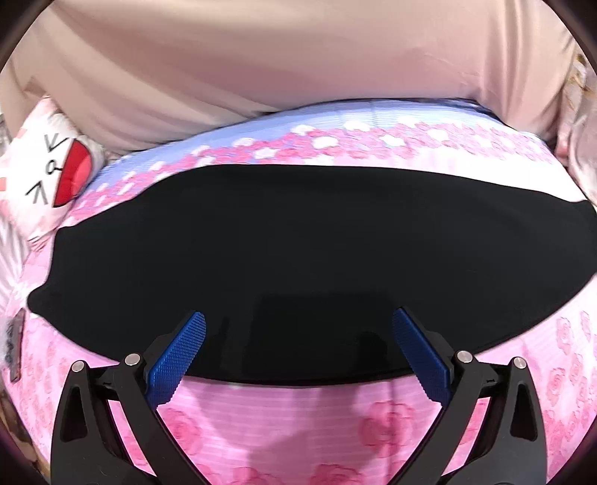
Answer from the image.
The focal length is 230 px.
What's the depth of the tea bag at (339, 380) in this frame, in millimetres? No tea bag visible.
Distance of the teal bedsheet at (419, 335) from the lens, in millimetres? Teal bedsheet not visible.
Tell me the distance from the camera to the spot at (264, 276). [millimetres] 165
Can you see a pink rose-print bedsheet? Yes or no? Yes.
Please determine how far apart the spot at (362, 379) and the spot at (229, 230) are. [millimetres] 155
